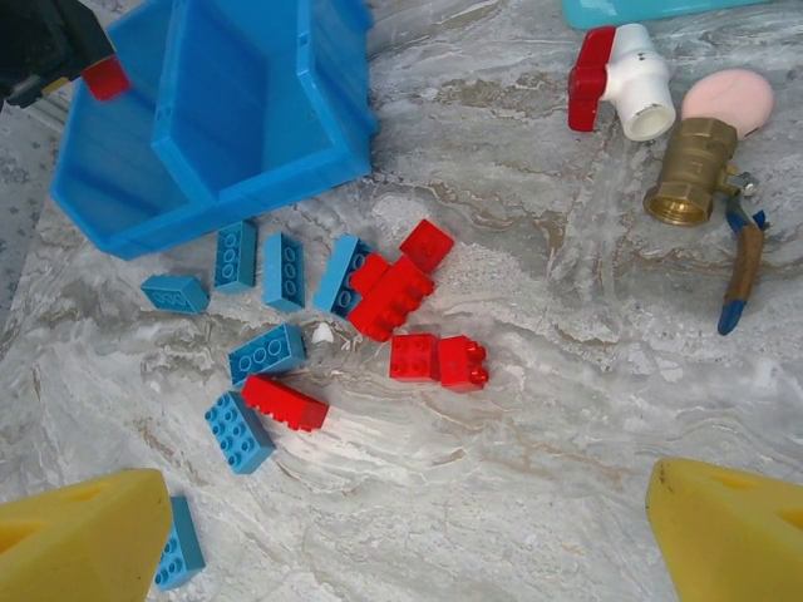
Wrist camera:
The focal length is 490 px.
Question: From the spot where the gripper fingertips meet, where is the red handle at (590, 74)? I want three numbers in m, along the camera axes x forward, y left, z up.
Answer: (0.229, -0.123, 0.186)

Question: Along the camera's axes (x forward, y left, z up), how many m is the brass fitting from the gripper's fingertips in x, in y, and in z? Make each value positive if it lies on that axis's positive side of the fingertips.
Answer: (0.193, -0.174, 0.126)

